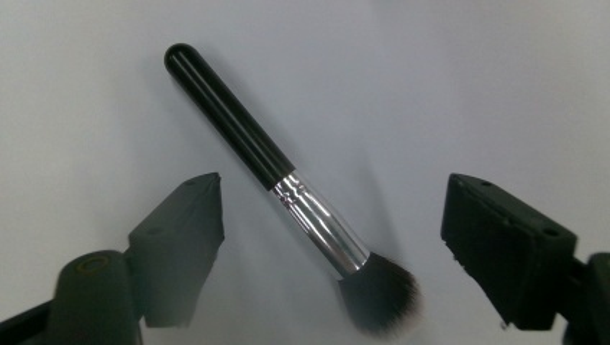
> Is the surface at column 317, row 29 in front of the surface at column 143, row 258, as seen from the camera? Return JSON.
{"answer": false}
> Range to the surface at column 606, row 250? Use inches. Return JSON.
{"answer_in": 6.3}
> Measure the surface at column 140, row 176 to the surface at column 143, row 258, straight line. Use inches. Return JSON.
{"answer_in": 4.0}
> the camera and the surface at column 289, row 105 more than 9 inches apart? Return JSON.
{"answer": false}
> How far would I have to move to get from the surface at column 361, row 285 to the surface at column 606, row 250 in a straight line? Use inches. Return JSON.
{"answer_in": 5.3}
